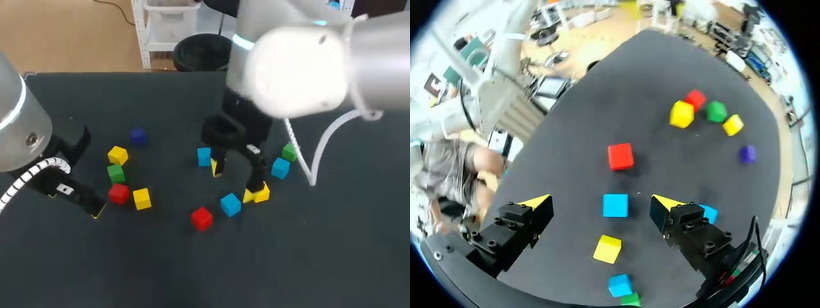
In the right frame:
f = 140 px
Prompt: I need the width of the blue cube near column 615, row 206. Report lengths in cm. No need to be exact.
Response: 3

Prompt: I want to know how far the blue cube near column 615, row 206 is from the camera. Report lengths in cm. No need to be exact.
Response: 16

